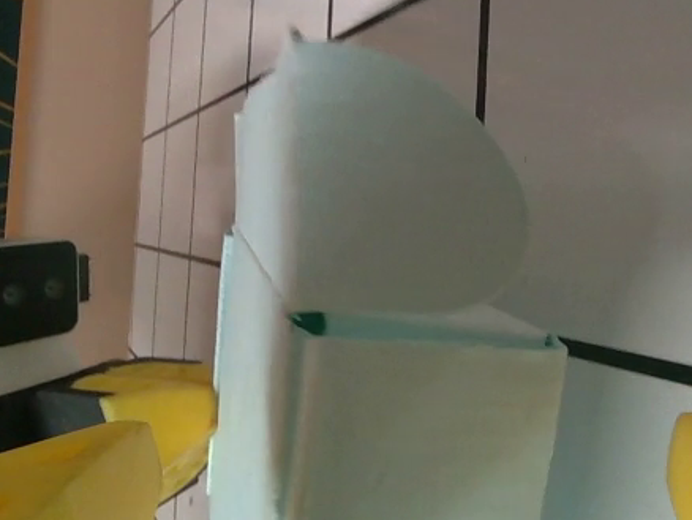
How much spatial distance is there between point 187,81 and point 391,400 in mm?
417

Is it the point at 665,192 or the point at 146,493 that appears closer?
the point at 146,493

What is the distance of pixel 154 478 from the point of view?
0.099 metres

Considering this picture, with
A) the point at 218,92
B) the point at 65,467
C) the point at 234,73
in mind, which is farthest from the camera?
the point at 218,92

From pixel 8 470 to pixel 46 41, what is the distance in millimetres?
656

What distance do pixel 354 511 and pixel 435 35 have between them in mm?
142

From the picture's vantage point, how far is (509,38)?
0.157 metres

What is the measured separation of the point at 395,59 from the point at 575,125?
0.083m

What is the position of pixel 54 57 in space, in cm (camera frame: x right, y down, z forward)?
(-29.2, -20.3, 63.7)

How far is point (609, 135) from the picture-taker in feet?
0.422

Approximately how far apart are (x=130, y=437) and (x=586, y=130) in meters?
0.109

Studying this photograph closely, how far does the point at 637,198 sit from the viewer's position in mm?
123

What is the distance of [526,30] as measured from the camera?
15.2 cm

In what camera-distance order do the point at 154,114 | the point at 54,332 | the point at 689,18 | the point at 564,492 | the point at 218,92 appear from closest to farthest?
the point at 689,18 → the point at 564,492 → the point at 54,332 → the point at 218,92 → the point at 154,114

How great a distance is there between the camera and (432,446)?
0.097 meters

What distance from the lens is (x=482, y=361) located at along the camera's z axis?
0.096m

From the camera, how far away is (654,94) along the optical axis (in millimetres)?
119

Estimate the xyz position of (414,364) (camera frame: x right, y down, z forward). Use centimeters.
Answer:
(1.0, 1.6, 9.4)

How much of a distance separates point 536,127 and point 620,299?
0.155 feet

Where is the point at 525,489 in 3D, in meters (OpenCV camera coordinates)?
(0.029, 0.037, 0.102)

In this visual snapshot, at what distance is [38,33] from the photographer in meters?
0.629

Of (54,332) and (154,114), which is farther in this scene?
(154,114)

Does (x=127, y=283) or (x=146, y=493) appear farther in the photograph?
(x=127, y=283)
